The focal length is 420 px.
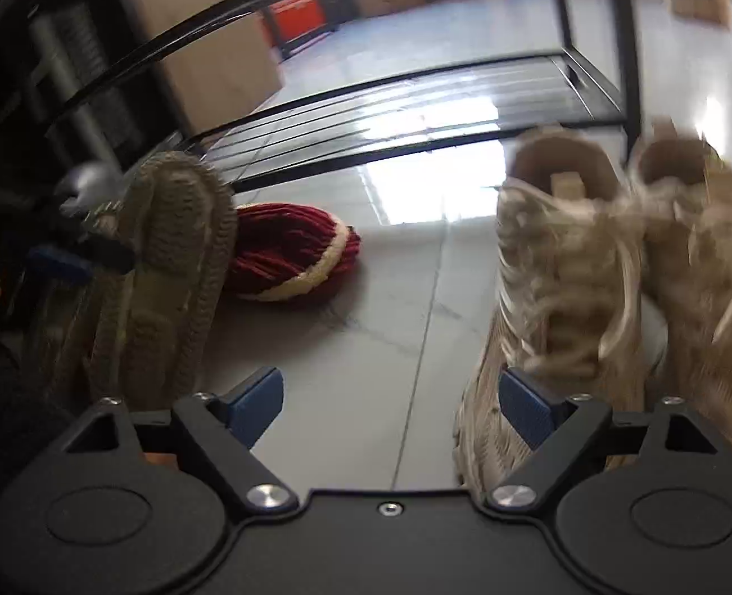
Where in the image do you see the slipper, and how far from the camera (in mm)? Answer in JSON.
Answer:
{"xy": [165, 274], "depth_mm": 297}

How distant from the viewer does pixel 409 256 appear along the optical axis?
344 millimetres

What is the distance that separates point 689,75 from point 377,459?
74.8 cm

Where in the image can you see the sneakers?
[615,274]

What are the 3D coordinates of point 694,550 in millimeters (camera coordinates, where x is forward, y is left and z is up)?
(35, -43, -35)

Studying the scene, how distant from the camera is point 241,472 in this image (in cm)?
6.4

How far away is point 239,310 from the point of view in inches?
14.10

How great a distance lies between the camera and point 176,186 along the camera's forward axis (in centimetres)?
31.4

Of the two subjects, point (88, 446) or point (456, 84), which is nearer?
point (88, 446)

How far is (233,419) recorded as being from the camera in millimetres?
94

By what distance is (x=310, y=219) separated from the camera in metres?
0.344

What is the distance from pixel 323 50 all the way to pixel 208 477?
1743 mm

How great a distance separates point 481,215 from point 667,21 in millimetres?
1136

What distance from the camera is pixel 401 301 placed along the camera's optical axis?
309 millimetres

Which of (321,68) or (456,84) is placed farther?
(321,68)

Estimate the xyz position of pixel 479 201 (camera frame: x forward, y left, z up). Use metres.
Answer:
(0.371, -0.105, 0.089)

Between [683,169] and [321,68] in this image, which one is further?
[321,68]

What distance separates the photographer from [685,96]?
1.380ft

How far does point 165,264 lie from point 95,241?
5.33 inches
